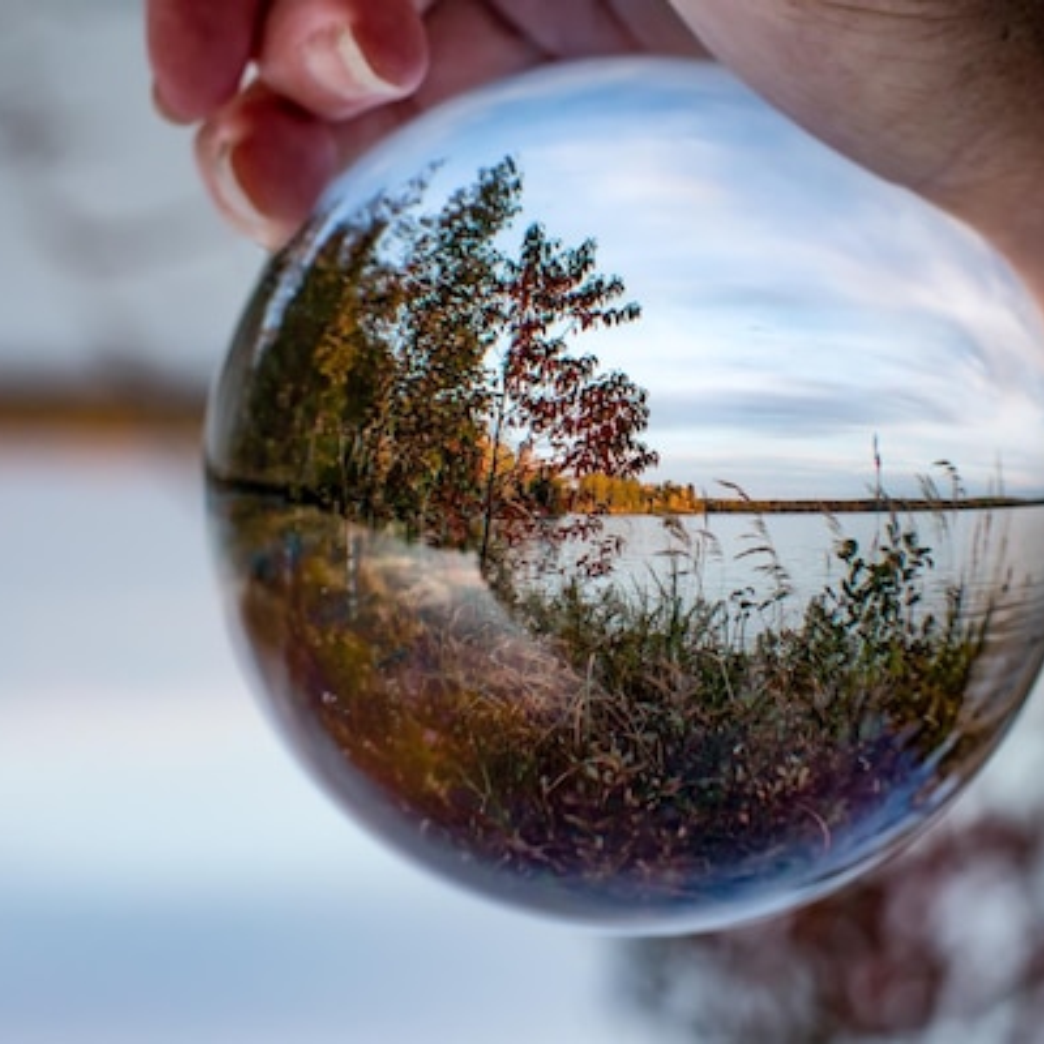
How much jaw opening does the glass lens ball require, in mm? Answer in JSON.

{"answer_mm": 79}

